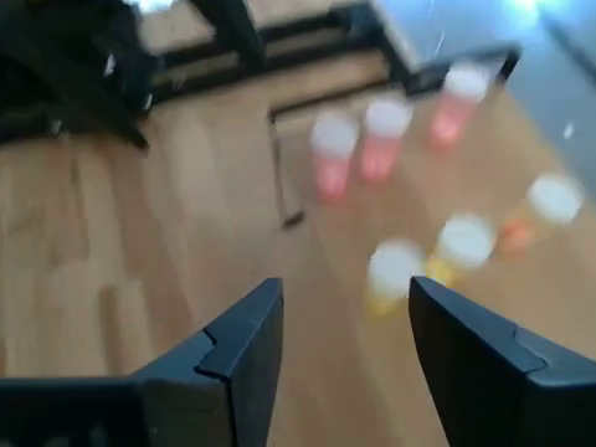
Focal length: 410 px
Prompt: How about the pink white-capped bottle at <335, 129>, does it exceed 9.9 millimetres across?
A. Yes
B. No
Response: A. Yes

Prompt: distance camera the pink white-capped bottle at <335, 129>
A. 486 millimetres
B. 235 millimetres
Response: B. 235 millimetres

